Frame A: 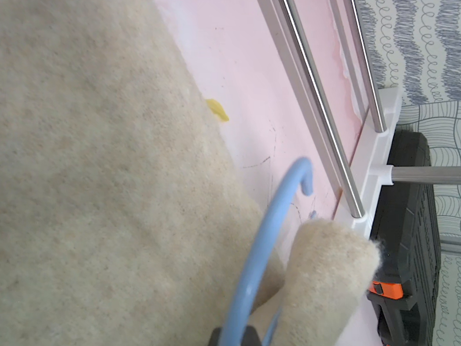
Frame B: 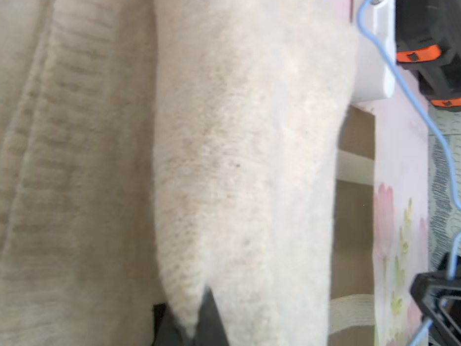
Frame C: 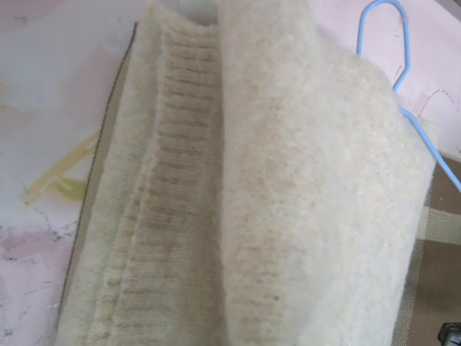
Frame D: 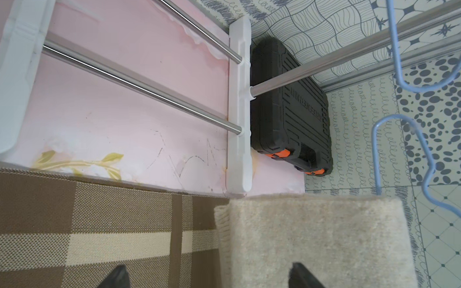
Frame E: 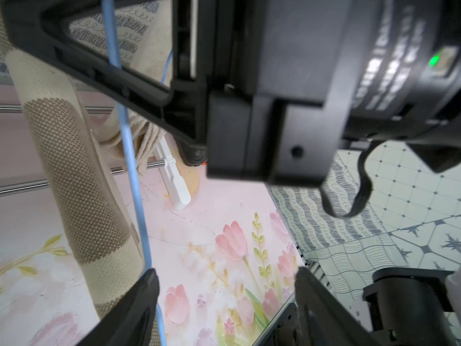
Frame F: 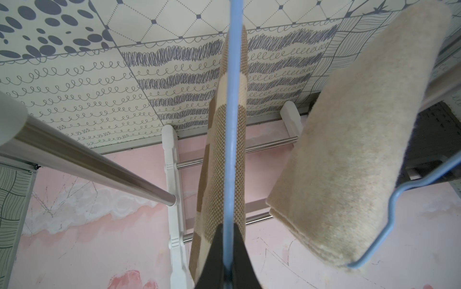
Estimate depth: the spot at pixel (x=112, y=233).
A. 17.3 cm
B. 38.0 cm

B

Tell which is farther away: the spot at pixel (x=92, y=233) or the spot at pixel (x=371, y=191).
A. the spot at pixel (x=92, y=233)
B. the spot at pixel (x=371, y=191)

A

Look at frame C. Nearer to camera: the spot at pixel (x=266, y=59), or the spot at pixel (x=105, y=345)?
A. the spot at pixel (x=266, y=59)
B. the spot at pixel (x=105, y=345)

A

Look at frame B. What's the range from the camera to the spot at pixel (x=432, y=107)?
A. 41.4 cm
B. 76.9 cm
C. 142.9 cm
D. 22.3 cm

B

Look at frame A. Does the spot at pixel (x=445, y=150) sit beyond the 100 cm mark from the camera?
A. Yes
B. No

B

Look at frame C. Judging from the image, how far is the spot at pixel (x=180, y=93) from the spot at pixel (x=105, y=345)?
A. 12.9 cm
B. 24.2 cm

A

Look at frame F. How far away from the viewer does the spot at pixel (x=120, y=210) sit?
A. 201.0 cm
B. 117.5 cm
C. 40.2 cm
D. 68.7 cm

C

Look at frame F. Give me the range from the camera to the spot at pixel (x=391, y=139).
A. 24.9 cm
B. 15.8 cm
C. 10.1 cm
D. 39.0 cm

B

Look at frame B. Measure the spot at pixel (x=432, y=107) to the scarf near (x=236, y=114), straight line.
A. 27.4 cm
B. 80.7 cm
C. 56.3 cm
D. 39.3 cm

B

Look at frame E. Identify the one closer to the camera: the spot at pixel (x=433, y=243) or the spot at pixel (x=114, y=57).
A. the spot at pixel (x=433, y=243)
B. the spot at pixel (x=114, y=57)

B

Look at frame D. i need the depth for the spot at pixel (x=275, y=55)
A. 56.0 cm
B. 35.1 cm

A

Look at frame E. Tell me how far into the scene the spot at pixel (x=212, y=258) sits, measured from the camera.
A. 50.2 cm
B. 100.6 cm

A

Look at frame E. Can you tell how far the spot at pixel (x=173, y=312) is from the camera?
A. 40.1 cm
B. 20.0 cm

A

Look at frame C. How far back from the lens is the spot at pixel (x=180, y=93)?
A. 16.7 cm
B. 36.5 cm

A

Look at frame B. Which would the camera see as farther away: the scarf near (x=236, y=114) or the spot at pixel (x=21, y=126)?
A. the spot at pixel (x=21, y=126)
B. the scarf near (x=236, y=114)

A

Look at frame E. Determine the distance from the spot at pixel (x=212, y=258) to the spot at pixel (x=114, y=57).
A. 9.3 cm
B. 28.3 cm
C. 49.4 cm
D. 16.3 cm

C

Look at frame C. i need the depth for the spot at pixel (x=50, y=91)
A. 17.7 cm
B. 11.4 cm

A

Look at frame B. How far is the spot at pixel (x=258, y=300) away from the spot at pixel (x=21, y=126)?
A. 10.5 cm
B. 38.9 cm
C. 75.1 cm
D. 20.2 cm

A

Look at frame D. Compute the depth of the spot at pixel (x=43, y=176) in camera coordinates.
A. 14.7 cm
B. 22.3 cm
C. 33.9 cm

B

